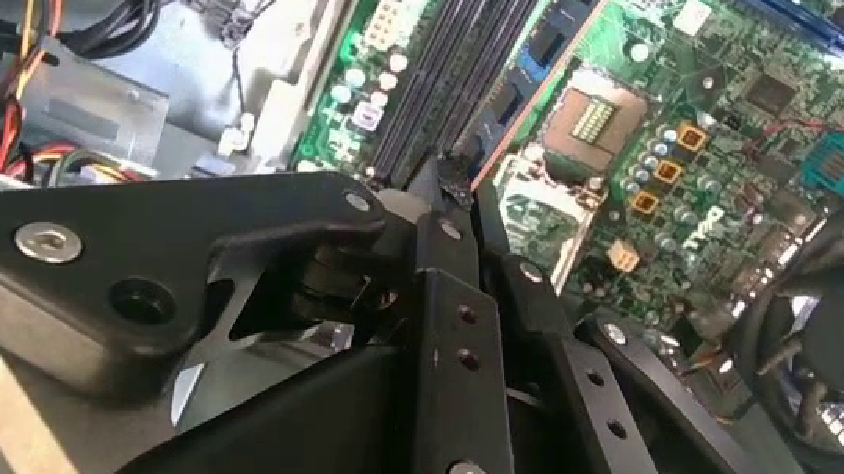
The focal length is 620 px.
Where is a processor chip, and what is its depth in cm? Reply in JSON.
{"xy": [594, 121], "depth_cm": 28.8}
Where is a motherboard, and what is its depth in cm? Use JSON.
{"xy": [674, 55], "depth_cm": 27.4}
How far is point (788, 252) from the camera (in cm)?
31.9
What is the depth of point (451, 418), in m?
0.072
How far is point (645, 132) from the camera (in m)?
0.292
